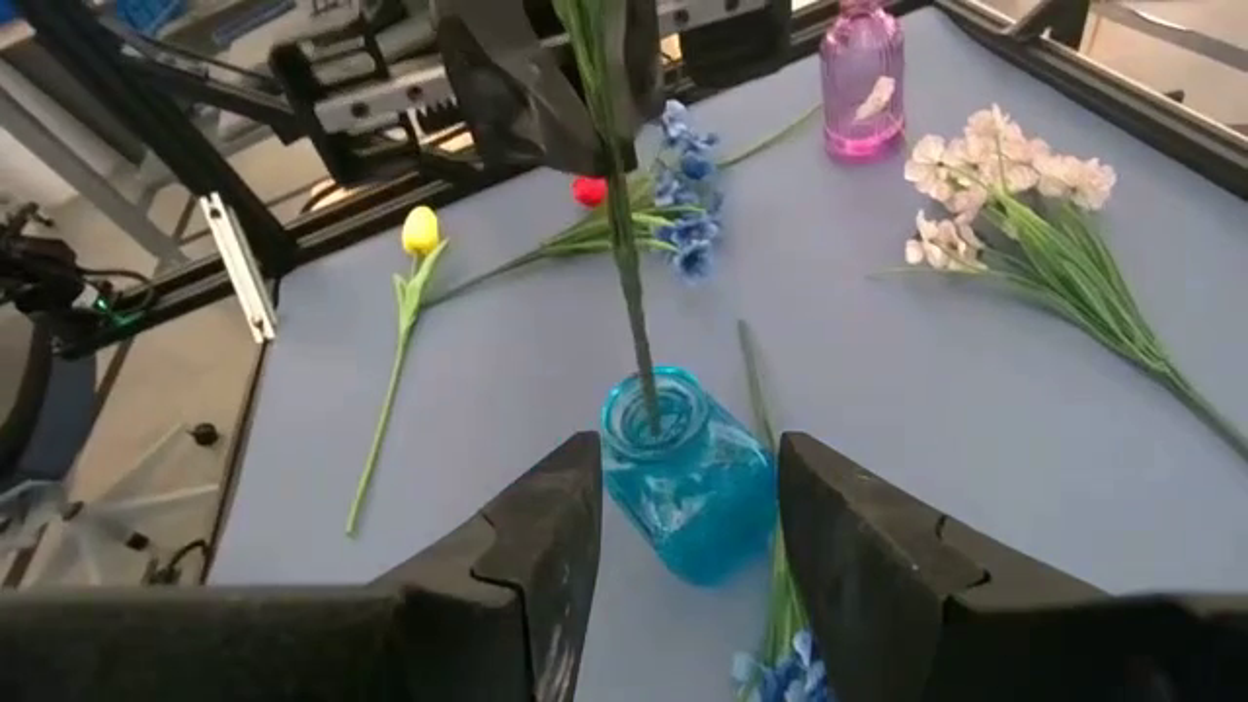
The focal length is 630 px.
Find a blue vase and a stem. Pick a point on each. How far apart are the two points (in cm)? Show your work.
Blue vase: at (691, 474), depth: about 27.0 cm
Stem: at (404, 334), depth: about 54.5 cm
Difference in the image plane: about 23.3 cm
Depth difference = 54.5 - 27.0 = 27.5 cm
Distance = sqrt(difference in the image plane^2 + depth difference^2) = sqrt(23.3^2 + 27.5^2) = 36.0 cm
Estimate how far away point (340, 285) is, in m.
0.641
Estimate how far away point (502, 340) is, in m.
0.513
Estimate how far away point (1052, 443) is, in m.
0.331
